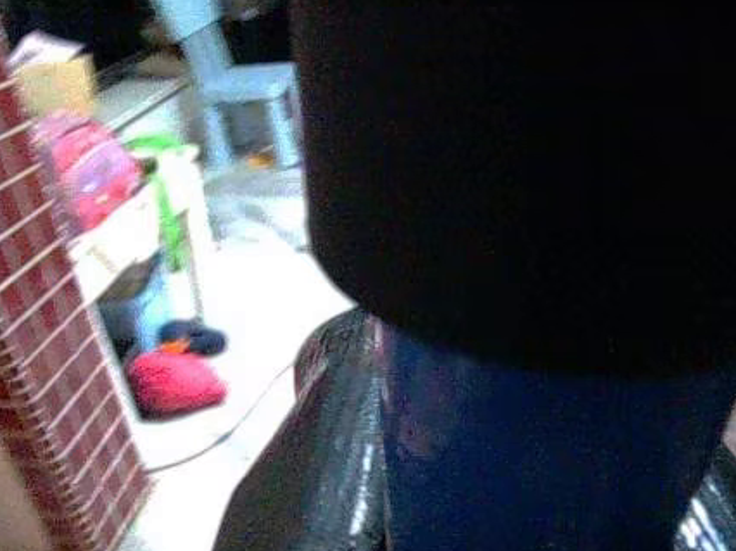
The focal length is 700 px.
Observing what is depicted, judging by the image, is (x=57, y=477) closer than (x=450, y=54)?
No

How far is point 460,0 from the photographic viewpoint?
35 mm

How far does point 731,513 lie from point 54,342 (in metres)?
0.962

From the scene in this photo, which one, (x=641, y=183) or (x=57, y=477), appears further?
(x=57, y=477)

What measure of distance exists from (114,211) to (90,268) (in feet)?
0.359

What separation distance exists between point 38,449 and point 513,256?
3.219 ft

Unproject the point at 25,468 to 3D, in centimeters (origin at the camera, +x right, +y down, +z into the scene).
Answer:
(-44.2, 25.1, 92.4)

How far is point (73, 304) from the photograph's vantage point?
0.957 metres

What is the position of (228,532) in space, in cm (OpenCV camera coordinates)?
(-1.2, 2.2, 6.1)

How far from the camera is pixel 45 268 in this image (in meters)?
0.903

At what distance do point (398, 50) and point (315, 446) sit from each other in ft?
0.125

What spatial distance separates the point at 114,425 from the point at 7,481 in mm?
153

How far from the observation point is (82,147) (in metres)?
1.102

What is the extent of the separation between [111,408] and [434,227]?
108.6 centimetres

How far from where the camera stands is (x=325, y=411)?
66 mm

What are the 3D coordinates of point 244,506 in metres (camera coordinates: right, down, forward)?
(-0.011, 0.020, 0.062)

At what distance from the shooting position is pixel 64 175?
1.054 metres

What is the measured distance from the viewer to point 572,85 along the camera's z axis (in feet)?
0.113

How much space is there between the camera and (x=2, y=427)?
892 mm

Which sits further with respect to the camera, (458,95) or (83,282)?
(83,282)

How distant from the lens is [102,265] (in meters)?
1.097
